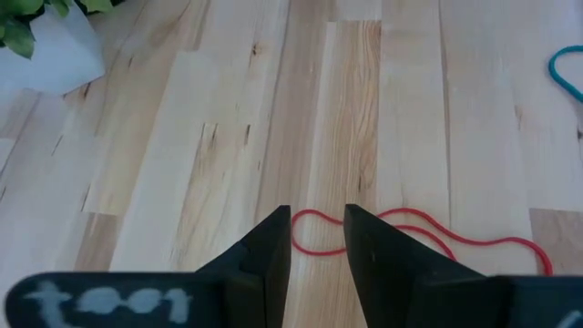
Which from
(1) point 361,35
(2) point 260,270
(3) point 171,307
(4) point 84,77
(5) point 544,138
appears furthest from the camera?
(4) point 84,77

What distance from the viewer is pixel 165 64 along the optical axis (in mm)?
261

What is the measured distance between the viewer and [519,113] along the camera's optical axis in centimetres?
19.2

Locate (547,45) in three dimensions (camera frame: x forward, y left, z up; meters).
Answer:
(0.205, -0.179, 0.086)

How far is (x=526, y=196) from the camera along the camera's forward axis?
174 millimetres

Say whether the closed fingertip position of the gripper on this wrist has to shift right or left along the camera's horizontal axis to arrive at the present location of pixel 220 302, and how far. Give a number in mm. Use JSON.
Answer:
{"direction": "left", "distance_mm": 19}

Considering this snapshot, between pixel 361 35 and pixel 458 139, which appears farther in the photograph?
pixel 361 35

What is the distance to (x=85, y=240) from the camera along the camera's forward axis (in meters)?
0.213

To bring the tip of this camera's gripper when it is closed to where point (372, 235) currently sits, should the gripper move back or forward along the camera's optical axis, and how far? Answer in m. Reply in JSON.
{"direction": "back", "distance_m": 0.030}

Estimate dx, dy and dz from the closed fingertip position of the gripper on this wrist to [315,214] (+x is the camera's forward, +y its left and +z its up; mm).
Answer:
(82, -4, -12)

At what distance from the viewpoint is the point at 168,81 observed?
253mm

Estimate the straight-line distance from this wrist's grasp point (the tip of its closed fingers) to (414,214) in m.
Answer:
0.097

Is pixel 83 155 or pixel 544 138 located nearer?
pixel 544 138

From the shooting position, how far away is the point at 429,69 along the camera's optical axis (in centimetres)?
21.4

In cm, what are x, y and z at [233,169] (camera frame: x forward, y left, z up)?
(21.3, 4.3, -0.2)

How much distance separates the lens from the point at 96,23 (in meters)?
0.296

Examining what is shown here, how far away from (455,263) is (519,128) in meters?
0.173

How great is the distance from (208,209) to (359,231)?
0.470ft

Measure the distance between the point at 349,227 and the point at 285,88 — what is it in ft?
0.516

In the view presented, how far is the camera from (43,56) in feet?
0.720

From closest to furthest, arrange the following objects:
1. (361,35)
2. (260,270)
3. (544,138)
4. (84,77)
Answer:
(260,270) → (544,138) → (361,35) → (84,77)

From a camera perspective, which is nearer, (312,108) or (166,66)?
(312,108)

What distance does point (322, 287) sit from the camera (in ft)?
0.577

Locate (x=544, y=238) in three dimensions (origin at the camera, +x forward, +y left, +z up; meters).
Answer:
(0.165, -0.142, -0.040)

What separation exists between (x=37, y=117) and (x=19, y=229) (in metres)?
0.103

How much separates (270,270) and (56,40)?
0.257 metres

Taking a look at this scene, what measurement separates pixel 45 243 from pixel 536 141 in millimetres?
349
